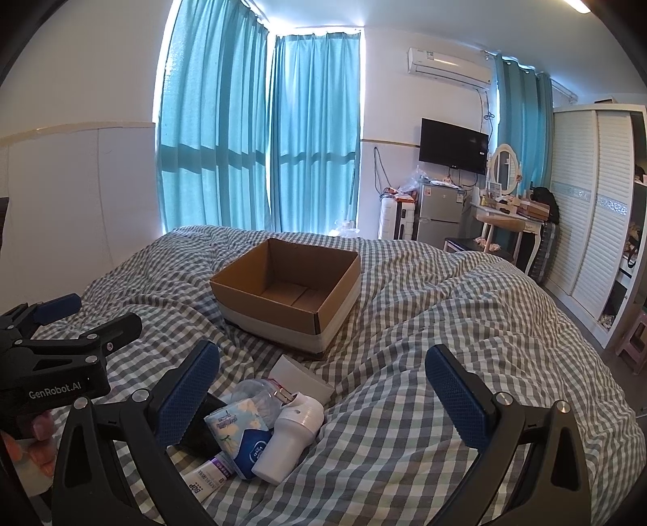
How distant is the blue-white tissue pack seen at (239, 429) from the surface at (258, 469)? (Unit: cm) 4.5
How much more distant from the viewpoint is the surface at (521, 175) than the surface at (163, 290)? (Unit: cm) 145.2
Checking: how far is the white bottle seen at (289, 435) from my camera right now? (Unit: cm) 20.2
What's the camera depth reading for the surface at (242, 298)? (Unit: cm) 38.9
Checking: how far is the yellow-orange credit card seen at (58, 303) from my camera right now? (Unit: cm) Yellow-orange credit card not visible
